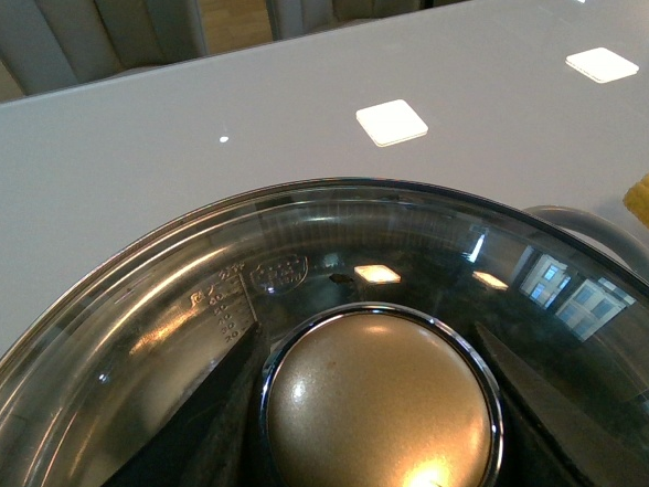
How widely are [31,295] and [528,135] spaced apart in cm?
47.6

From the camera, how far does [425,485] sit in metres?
0.07

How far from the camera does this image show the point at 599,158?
1.370 ft

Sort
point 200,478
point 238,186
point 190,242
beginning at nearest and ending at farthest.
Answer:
point 200,478 → point 190,242 → point 238,186

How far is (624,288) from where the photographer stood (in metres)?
0.17

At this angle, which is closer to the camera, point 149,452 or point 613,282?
point 149,452

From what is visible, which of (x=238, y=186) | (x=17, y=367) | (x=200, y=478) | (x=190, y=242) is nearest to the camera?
(x=200, y=478)

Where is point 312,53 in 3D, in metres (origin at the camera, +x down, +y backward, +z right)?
(-0.245, -0.568, -0.015)

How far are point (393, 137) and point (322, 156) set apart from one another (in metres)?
0.08

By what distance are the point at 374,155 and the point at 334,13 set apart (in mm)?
1012

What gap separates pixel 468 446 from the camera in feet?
0.23

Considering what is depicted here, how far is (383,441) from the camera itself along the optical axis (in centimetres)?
7.2

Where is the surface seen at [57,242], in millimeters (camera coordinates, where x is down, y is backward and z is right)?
(-1, -382, -233)

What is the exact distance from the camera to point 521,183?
39.8 centimetres

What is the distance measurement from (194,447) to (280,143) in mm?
413

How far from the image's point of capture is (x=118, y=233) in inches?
15.11

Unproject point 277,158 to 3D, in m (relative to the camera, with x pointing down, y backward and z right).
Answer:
(-0.084, -0.438, -0.046)

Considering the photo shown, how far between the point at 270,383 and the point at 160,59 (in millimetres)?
1297

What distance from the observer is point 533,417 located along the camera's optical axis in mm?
69

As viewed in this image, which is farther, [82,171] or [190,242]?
[82,171]

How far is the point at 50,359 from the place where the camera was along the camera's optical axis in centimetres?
15.6

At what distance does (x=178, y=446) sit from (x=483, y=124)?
0.47 meters

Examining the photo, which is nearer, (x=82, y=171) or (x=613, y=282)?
(x=613, y=282)
